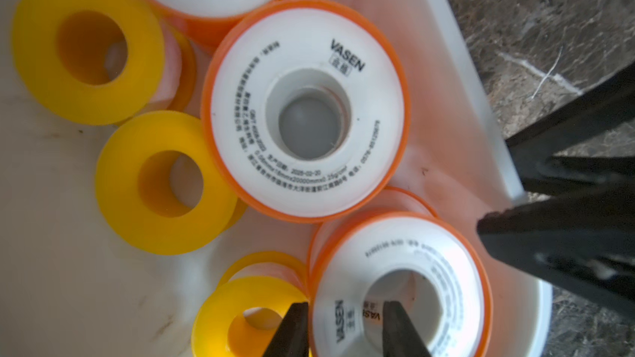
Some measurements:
To drag the sealing tape spool at pixel (x=304, y=55) away from the plain yellow spool at pixel (x=156, y=223), should I pull it rightward in the picture?
yes
To slide the sealing tape spool at pixel (x=304, y=55) away from the plain yellow spool at pixel (x=156, y=223), which way do I push it, right or left, from the camera's view?
right
Reading the photo as a north-up map, which of the plain yellow spool at pixel (x=156, y=223) or the sealing tape spool at pixel (x=304, y=55) would you reach first when walking in from its northern edge?
the sealing tape spool
Panning which way, right or left, would be sensible if you want the white storage box at pixel (x=94, y=306) centred in the shot?
left
